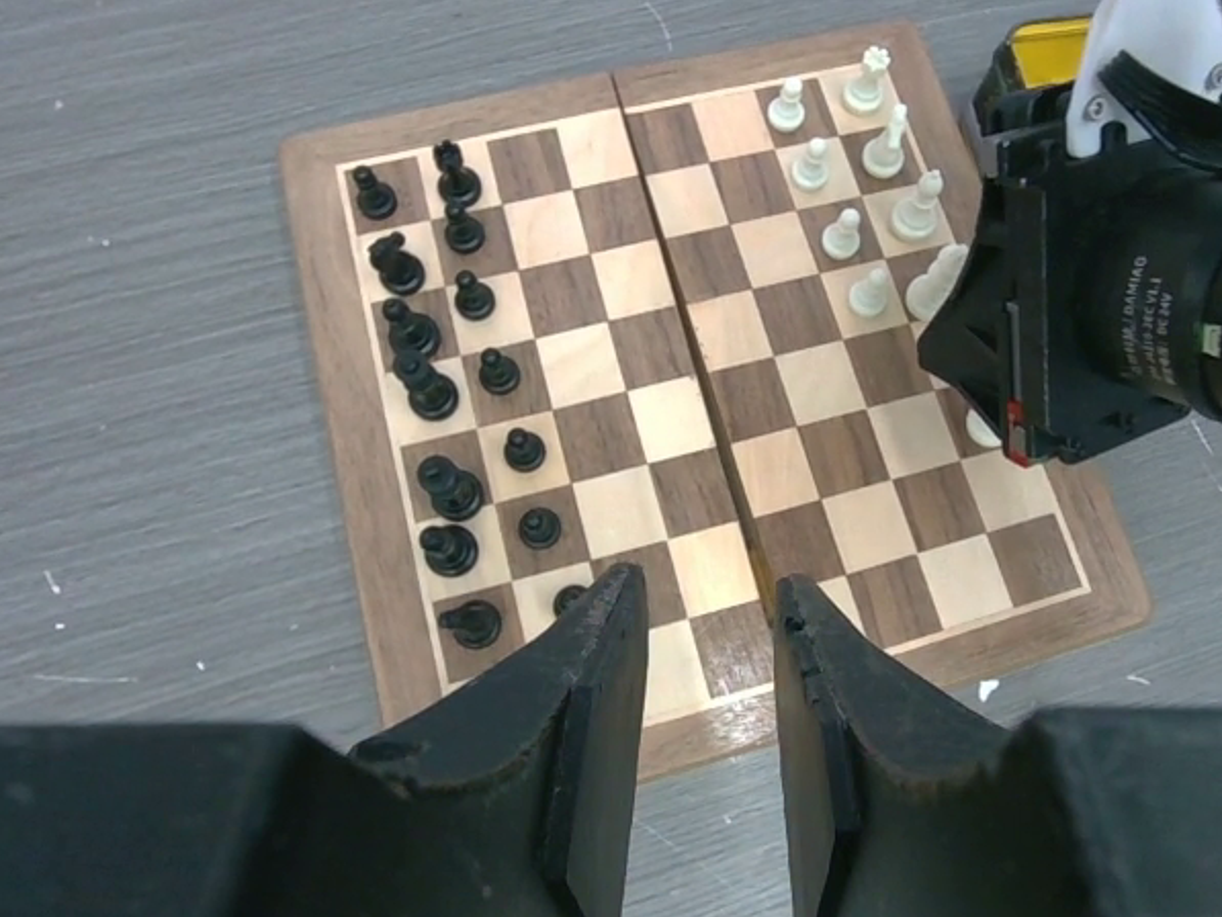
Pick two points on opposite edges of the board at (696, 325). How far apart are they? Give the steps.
Physical size: about 26.8 cm
Edge pixels: (644, 68), (771, 688)
Size in the image = sqrt((771 - 644)^2 + (688 - 68)^2) = 633 px
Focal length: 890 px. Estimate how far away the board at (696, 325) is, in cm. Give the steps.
Depth = focal length * physical size / size in the image = 890 * 26.8 / 633 = 37.7 cm
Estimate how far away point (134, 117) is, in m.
0.388
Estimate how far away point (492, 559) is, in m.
0.330
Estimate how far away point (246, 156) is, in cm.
38.8
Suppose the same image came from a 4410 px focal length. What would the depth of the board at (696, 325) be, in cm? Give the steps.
Depth = focal length * physical size / size in the image = 4410 * 26.8 / 633 = 186.7 cm
